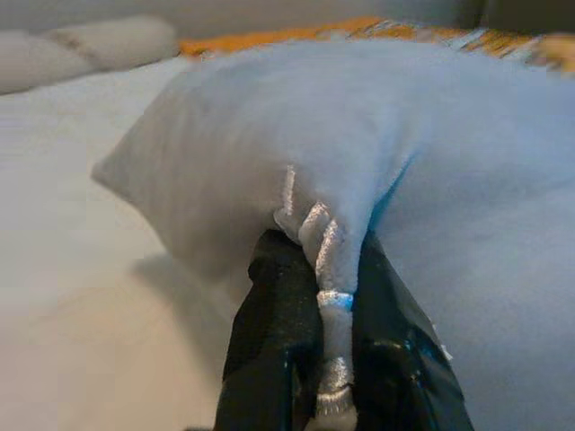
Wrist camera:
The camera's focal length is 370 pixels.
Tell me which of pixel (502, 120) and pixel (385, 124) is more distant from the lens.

pixel (502, 120)

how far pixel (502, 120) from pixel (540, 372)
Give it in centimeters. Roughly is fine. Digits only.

9

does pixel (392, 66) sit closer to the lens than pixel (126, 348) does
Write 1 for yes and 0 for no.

1

